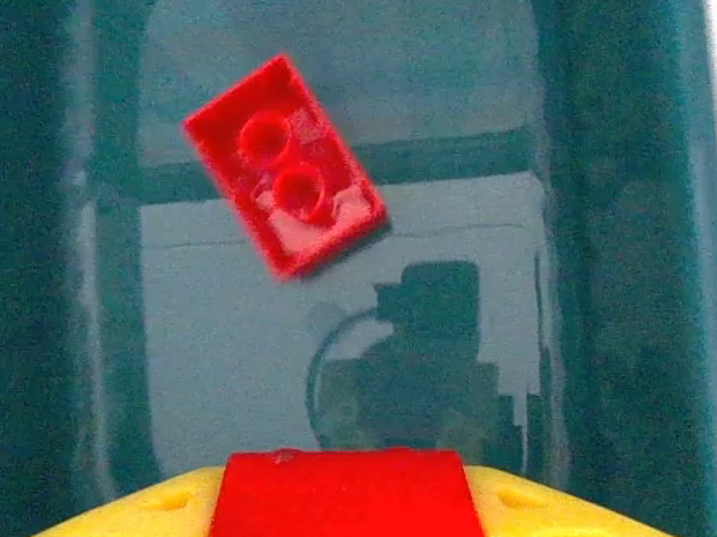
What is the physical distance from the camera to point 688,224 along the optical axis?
4.44 inches

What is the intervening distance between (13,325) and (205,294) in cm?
4.9

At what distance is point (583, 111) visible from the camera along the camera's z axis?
16.2 cm

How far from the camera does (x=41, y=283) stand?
0.165 metres

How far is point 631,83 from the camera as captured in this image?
0.134 metres

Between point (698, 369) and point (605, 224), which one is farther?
point (605, 224)

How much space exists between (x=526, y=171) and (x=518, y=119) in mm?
14

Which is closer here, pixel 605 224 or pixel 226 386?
pixel 605 224

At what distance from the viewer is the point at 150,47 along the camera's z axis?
18.3 centimetres

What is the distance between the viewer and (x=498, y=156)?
17.3 cm

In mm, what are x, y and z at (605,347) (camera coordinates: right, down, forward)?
(59, 19, 155)

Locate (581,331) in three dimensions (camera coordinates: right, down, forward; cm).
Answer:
(5.7, 1.6, 16.5)

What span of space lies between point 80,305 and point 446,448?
10.8 centimetres

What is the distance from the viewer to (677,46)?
113 millimetres

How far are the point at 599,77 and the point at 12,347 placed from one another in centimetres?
15.7

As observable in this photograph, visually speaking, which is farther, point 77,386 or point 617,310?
point 77,386

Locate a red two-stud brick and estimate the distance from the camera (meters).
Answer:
(284, 166), 0.163 meters

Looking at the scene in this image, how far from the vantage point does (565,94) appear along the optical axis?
0.168 meters
